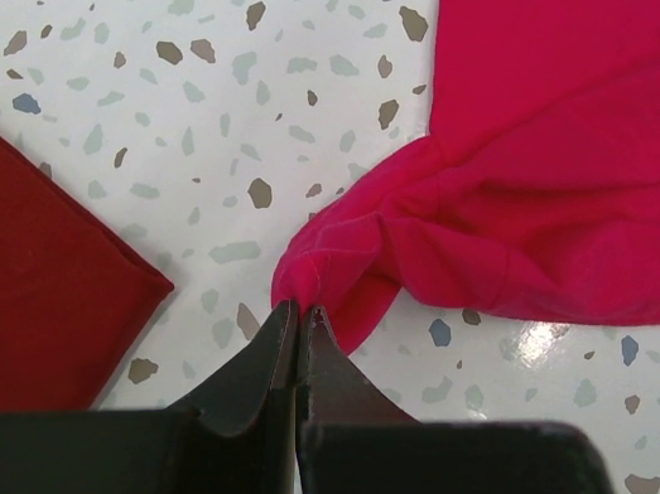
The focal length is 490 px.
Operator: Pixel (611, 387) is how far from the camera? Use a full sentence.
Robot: Relative to the camera, pixel (611, 387) sits at a depth of 10.8 in.
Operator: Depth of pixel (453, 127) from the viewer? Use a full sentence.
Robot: Measured from the camera, pixel (453, 127) is 11.1 in away.
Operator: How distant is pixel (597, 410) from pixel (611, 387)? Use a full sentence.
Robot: The real-world distance between pixel (611, 387) and pixel (597, 410) is approximately 0.6 in.
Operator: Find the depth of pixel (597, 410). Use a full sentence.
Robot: The distance between the lens and pixel (597, 410) is 10.8 in.
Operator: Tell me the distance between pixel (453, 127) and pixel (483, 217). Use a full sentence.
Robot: The distance from pixel (453, 127) to pixel (483, 217) is 2.3 in.
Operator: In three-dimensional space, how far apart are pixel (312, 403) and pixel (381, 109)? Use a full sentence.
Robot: The distance from pixel (312, 403) to pixel (381, 109) is 9.7 in.
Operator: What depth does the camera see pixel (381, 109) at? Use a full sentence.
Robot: Seen from the camera, pixel (381, 109) lies at a depth of 11.7 in.
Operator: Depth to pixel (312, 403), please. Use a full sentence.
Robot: Measured from the camera, pixel (312, 403) is 3.0 in away.
